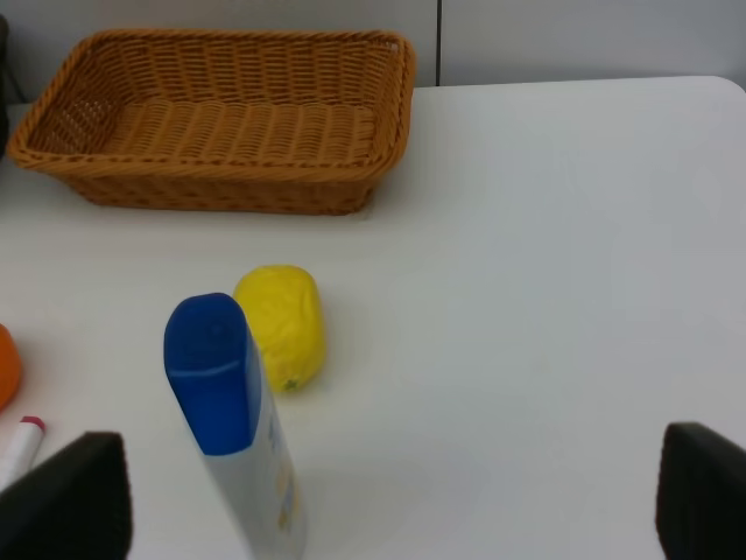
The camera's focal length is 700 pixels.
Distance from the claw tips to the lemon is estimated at 29.9 centimetres.
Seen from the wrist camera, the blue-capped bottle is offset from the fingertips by 5.5 centimetres to the left.
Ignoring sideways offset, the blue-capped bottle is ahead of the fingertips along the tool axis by 12.5 centimetres.
